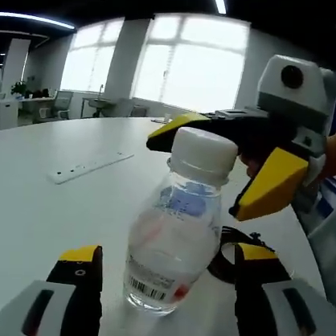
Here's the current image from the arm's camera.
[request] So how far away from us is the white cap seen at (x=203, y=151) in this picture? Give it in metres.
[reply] Estimated at 0.07 m.
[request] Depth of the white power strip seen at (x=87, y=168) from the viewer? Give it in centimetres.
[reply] 39 cm, roughly.
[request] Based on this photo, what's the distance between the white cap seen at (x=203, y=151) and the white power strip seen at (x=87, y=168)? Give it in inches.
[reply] I'd say 15 in.
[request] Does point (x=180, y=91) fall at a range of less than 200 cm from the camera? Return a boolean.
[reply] False
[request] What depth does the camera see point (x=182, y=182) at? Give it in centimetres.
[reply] I'd estimate 8 cm.
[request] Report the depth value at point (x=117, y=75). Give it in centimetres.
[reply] Depth: 277 cm.
